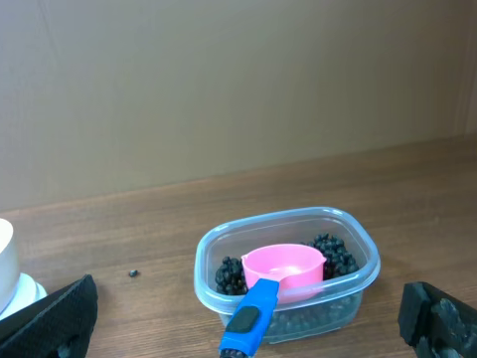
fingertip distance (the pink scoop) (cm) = 21.6
